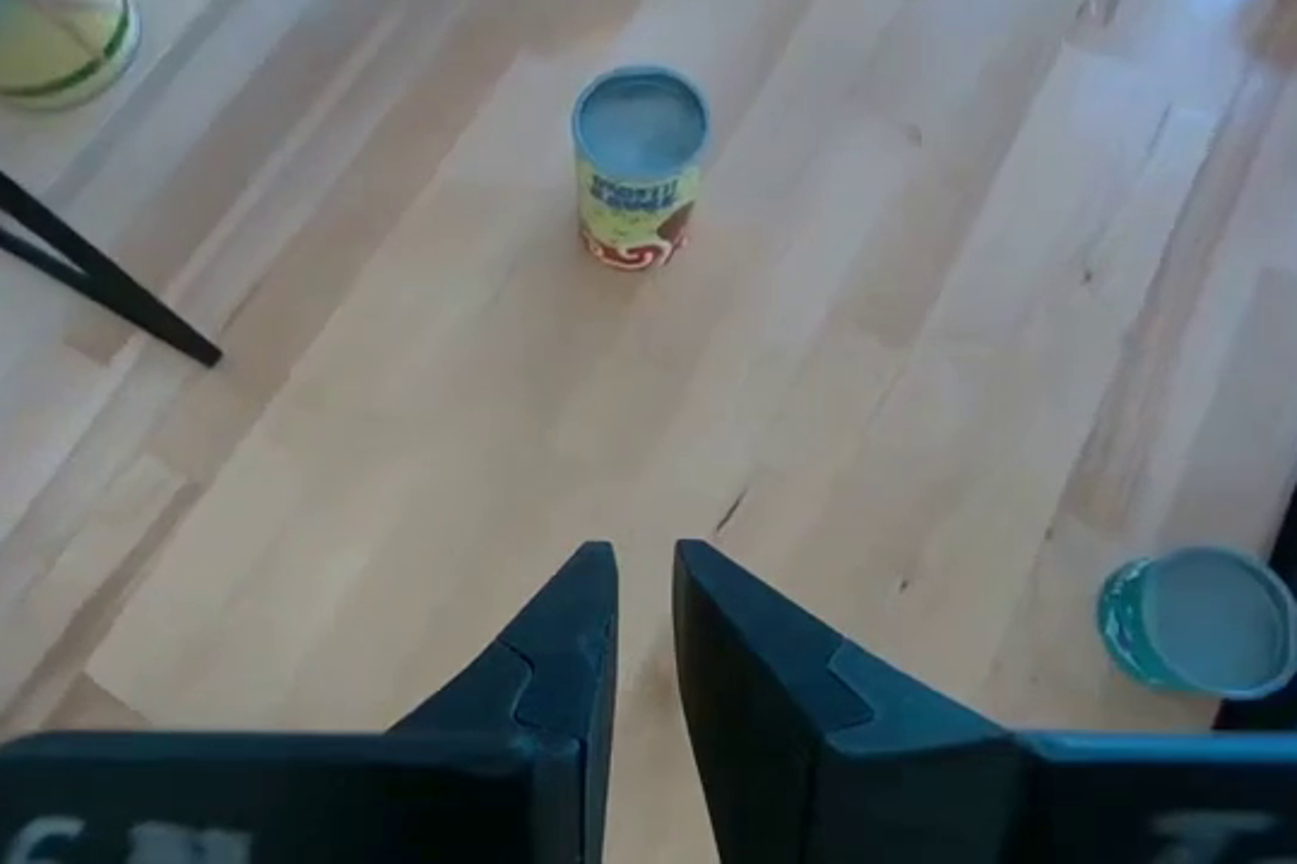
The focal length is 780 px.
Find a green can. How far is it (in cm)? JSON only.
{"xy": [1199, 622], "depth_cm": 33.4}
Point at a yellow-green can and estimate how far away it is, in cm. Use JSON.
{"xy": [638, 116], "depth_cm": 36.5}
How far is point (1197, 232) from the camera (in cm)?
41.9
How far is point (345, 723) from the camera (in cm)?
36.8
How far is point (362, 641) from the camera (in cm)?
37.8
